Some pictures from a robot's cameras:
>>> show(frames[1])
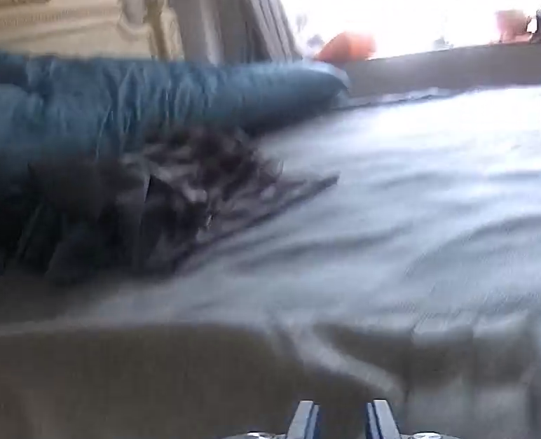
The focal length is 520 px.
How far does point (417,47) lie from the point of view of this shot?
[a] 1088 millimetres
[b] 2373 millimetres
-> b
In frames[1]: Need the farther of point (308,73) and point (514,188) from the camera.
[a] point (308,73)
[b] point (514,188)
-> a
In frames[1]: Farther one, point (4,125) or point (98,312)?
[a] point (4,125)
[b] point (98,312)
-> a
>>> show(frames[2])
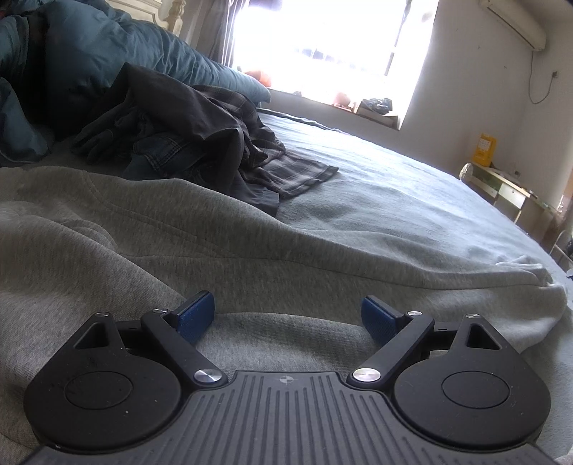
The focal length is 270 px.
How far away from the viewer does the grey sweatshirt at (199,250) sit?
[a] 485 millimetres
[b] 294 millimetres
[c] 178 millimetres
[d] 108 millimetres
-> c
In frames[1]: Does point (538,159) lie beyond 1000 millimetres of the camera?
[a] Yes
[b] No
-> b
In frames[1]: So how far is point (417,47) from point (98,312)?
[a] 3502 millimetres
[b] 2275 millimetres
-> b
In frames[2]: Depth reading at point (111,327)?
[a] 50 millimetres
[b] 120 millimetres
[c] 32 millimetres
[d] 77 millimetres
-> d
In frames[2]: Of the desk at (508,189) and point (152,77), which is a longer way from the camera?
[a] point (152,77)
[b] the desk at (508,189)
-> b
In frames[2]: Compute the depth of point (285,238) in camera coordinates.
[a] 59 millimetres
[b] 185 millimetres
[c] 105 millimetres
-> b
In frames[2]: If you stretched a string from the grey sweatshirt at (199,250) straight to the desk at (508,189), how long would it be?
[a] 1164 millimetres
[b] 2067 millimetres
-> b
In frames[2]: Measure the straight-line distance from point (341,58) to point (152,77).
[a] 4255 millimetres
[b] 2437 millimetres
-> b
